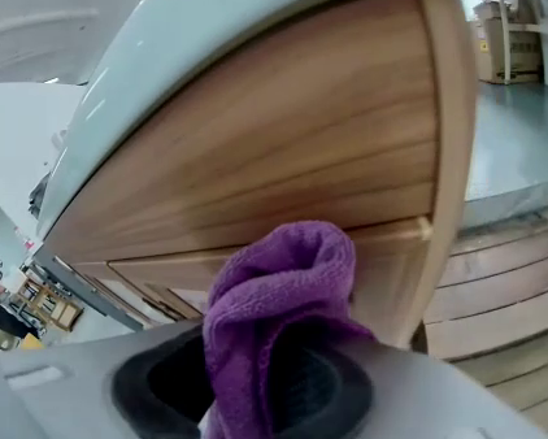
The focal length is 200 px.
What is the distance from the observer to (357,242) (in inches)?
3.61

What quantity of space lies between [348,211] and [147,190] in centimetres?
9.5

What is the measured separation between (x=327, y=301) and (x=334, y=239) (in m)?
0.02

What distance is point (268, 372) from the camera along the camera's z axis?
0.242 ft

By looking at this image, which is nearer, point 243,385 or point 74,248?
point 243,385

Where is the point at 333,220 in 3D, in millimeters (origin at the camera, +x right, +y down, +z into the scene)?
(24, 0, 78)

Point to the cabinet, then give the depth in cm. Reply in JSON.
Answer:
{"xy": [287, 133], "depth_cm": 5.9}

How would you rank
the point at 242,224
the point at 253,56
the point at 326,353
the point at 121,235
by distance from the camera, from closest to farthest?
the point at 253,56
the point at 326,353
the point at 242,224
the point at 121,235

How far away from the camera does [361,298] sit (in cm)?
11.6

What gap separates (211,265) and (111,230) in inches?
3.69

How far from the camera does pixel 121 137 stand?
6.6 cm

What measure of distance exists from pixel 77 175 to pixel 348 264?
0.523ft

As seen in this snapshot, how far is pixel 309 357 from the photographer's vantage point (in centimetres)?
6.6

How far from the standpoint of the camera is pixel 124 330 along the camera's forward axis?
3.290ft

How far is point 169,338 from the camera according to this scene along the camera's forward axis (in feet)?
0.22

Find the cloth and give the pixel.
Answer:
[273, 317]

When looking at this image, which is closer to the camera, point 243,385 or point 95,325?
point 243,385

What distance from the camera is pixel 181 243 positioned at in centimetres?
11.4

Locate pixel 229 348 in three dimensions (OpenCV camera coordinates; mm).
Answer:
(-17, 53, 69)
